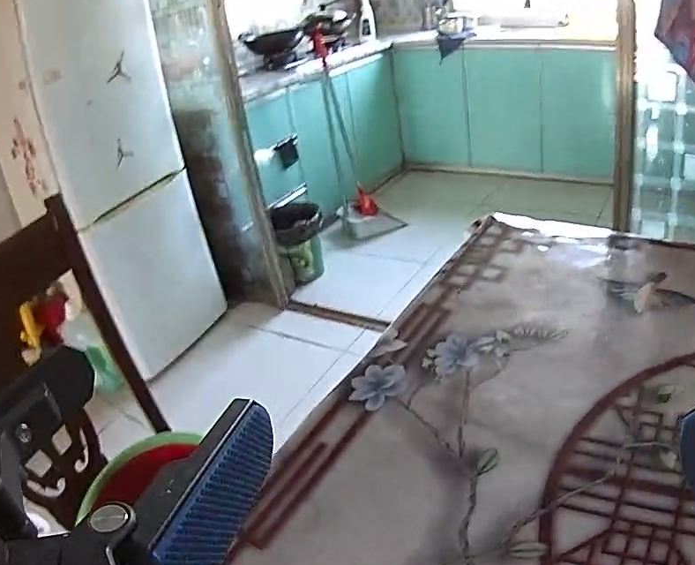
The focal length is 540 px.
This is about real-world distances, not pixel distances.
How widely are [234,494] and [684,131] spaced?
1.24 meters

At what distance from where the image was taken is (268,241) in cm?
203.2

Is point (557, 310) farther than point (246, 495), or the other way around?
point (557, 310)

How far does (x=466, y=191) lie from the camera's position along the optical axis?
2.76 meters

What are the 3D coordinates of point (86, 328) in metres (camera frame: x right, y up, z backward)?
(-0.950, -0.171, -1.803)

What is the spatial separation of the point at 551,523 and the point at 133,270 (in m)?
1.67

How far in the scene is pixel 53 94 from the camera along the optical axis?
1389 millimetres

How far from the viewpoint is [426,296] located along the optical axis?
0.68 metres

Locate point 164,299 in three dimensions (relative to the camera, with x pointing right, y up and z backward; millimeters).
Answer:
(-668, -66, -1898)

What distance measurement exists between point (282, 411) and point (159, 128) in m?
1.01

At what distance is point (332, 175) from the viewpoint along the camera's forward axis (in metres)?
2.53

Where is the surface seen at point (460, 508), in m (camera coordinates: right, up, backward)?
(0.084, -0.184, -0.408)

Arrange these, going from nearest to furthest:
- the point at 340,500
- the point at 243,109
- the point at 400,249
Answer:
the point at 340,500, the point at 243,109, the point at 400,249

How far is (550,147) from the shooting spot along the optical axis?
2599mm

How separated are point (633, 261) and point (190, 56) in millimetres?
1675

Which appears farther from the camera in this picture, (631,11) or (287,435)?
(287,435)

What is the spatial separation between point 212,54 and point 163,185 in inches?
18.66

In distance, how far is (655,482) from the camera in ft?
1.22

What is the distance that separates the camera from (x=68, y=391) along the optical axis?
148 millimetres

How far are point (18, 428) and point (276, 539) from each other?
0.34 m

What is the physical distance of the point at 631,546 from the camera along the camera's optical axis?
1.092ft

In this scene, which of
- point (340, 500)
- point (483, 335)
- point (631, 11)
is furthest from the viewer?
point (631, 11)

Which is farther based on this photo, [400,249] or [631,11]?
[400,249]
